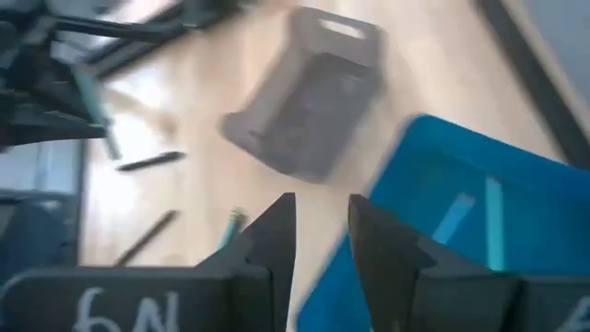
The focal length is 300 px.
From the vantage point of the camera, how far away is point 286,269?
7.3cm

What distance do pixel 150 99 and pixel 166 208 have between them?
0.760 feet

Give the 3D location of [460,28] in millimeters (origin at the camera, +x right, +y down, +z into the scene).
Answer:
(215, -176, 377)

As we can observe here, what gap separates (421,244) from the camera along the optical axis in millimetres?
68

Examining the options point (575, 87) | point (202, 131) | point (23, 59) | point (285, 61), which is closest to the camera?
point (23, 59)

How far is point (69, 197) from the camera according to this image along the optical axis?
1.910ft

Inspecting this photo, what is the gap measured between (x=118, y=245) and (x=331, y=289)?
0.381 m

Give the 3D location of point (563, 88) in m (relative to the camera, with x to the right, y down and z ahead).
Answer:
(0.281, -0.079, 0.305)

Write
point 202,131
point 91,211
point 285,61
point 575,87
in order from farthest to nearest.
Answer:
point 91,211 → point 202,131 → point 285,61 → point 575,87

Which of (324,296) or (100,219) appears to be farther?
(100,219)

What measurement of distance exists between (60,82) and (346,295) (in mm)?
350

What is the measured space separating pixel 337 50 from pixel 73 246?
576 mm

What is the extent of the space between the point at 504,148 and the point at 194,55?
518 millimetres

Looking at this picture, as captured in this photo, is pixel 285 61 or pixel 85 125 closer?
pixel 85 125

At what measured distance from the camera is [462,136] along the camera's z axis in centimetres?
29.1

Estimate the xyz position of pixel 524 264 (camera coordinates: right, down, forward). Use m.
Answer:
(0.224, 0.096, 0.285)

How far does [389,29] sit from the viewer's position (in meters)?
0.416

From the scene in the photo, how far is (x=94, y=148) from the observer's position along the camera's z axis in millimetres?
603

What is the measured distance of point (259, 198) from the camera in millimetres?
423

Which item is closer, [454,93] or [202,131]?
[454,93]

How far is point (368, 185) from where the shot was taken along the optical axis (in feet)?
1.208

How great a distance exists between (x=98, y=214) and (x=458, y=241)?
0.582 meters

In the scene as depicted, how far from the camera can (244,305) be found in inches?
1.47
